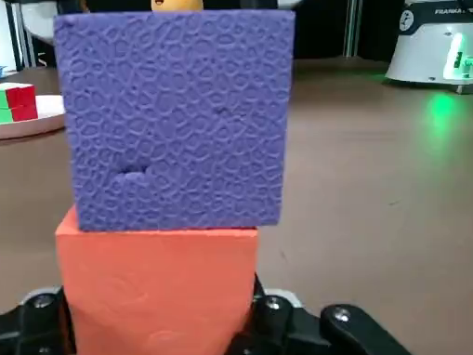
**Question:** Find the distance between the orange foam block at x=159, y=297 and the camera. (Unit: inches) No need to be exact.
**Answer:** 4

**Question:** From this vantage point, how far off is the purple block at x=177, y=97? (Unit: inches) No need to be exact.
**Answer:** 3

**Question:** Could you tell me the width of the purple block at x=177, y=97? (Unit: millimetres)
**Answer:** 53

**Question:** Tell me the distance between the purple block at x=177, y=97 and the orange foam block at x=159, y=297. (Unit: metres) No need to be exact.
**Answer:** 0.06

